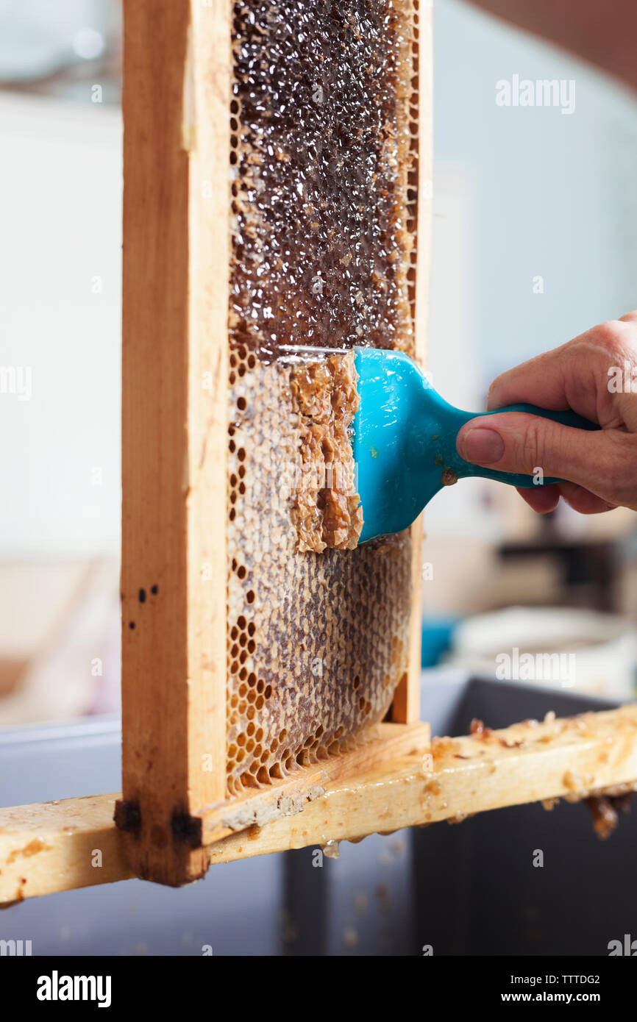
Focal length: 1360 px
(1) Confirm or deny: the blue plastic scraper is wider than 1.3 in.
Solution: Yes.
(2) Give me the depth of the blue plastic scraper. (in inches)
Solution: Around 23.6 in.
